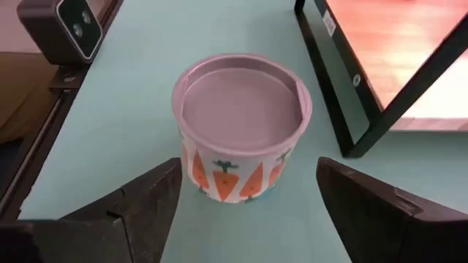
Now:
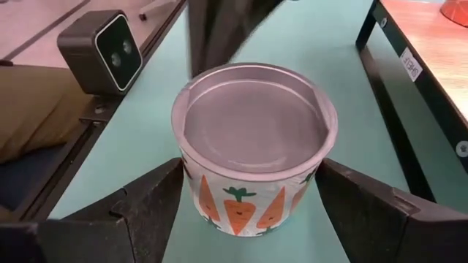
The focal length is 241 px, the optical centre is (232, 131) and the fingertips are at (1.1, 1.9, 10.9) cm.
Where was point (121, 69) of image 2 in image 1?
[83, 39]
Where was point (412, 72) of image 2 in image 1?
[330, 29]
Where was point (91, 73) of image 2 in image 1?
[56, 43]
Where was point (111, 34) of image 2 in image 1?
[70, 5]
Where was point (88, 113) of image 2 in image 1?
[57, 83]
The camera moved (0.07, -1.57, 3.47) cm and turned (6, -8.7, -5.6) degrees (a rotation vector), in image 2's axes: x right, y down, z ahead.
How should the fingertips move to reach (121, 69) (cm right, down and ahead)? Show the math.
In image 1: (83, 39)
Lens distortion: small
Without the rotation = (83, 39) rotated by (-6, 8.7, 5.6) degrees = (141, 62)
Shift in x = 141 − 121 = 20 px
Pixels from centre = 141 − 232 = -91 px
Depth = (focal length × move right − pixels from centre × move ahead) ÷ shift = (241 × 0.07 − (-91) × 3.47) ÷ 20 = (16.87 − (-315.77)) ÷ 20 = 332.64 ÷ 20 = 16.6 cm
Right of the camera = (x − centre x) × depth ÷ focal length = (121 − 232) × 16.6 ÷ 241 = -7.6 cm
Down from the camera = (y − centre y) × depth ÷ focal length = (69 − 131) × 16.6 ÷ 241 = -4.3 cm
Offset = (right, down, depth) − fingertips = (-7.6, -4.3, 16.6) − (1.1, 1.9, 10.9) = (-8.7, -6.2, 5.7) cm
Between the fingers? no
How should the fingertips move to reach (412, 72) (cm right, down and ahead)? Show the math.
In image 1: (330, 29)
Lens distortion: small
Without the rotation = (330, 29) rotated by (-6, 8.7, 5.6) degrees = (380, 63)
Shift in x = 380 − 412 = -32 px
Pixels from centre = 380 − 232 = 148 px
Depth = (focal length × move right − pixels from centre × move ahead) ÷ shift = (241 × 0.07 − 148 × 3.47) ÷ (-32) = (16.87 − 513.56) ÷ (-32) = -496.69 ÷ (-32) = 15.5 cm
Right of the camera ≈ 11.8 cm
Down from the camera ≈ -3.8 cm
Offset = (right, down, depth) − fingertips = (11.8, -3.8, 15.5) − (1.1, 1.9, 10.9) = (10.7, -5.7, 4.6) cm
Between the fingers? no
